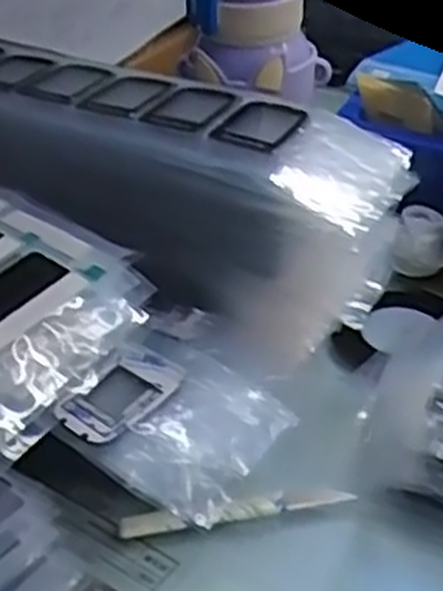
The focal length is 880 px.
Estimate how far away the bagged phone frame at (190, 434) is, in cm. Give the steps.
Endpoints: (65, 401), (221, 519)
True size: about 8.8 cm
Apparent size = sqrt((221 - 65)^2 + (519 - 401)^2) = 196 px
Depth = focal length * true size / apparent size = 880 * 8.8 / 196 = 39.5 cm
